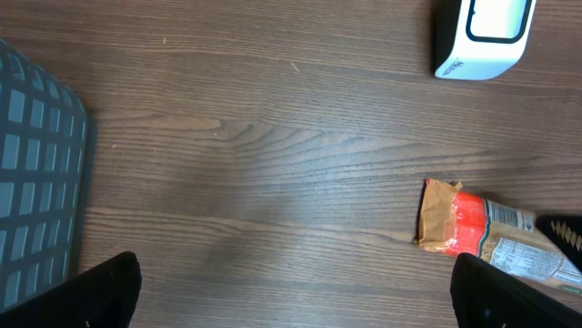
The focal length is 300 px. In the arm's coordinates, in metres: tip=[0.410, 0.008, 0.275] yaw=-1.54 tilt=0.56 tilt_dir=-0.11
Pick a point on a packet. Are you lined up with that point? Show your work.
Packet: at (467, 224)
Spot straight below the gripper: (271, 213)
Error right in the image ≈ 0.246 m
Error up in the image ≈ -0.012 m
Image right, in the arm's axes = (cos(yaw), sin(yaw)) = (cos(-1.54), sin(-1.54)) = (0.031, -1.000)
Image up, in the arm's axes = (-sin(yaw), cos(yaw)) = (1.000, 0.031)
Move = error right · image right + error up · image up = 0.246 · (0.031, -1.000) + (-0.012) · (1.000, 0.031) = (-0.004, -0.246) m
Goal = tip + move = (0.410, 0.008) + (-0.004, -0.246) = (0.406, -0.238) m
Length of the move = √((-0.004)² + (-0.246)²) = 0.246 m
Lined up (within 0.02 m)? 0.246 ≥ 0.02, so no
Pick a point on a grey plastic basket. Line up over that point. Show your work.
Grey plastic basket: at (45, 121)
Spot straight below the gripper: (271, 213)
Error right in the image ≈ -0.211 m
Error up in the image ≈ 0.091 m
Image right, in the arm's axes = (cos(yaw), sin(yaw)) = (cos(-1.54), sin(-1.54)) = (0.031, -1.000)
Image up, in the arm's axes = (-sin(yaw), cos(yaw)) = (1.000, 0.031)
Move = error right · image right + error up · image up = -0.211 · (0.031, -1.000) + 0.091 · (1.000, 0.031) = (0.084, 0.214) m
Goal = tip + move = (0.410, 0.008) + (0.084, 0.214) = (0.494, 0.222) m
Length of the move = √(0.084² + 0.214²) = 0.230 m
Lined up already (within 0.02 m)? 0.230 ≥ 0.02, so no
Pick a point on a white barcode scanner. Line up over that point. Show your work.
White barcode scanner: at (482, 26)
Spot straight below the gripper: (271, 213)
Error right in the image ≈ 0.244 m
Error up in the image ≈ 0.223 m
Image right, in the arm's axes = (cos(yaw), sin(yaw)) = (cos(-1.54), sin(-1.54)) = (0.031, -1.000)
Image up, in the arm's axes = (-sin(yaw), cos(yaw)) = (1.000, 0.031)
Move = error right · image right + error up · image up = 0.244 · (0.031, -1.000) + 0.223 · (1.000, 0.031) = (0.231, -0.237) m
Goal = tip + move = (0.410, 0.008) + (0.231, -0.237) = (0.641, -0.229) m
Length of the move = √(0.231² + (-0.237)²) = 0.331 m
Lined up already (within 0.02 m)? 0.331 ≥ 0.02, so no
